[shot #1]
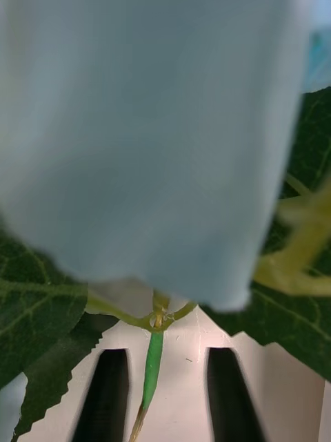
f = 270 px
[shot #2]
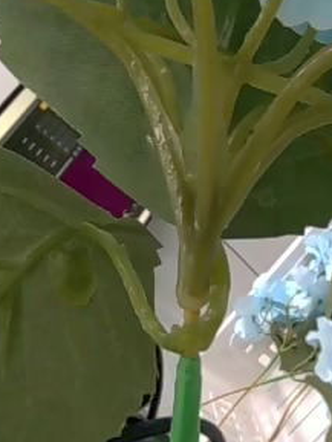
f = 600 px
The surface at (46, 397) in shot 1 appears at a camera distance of 110 millimeters.
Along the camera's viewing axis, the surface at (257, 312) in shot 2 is 789 millimeters out.
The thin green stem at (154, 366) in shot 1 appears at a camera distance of 122 millimeters.
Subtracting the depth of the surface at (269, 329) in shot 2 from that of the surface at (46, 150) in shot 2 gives 1241 millimeters.
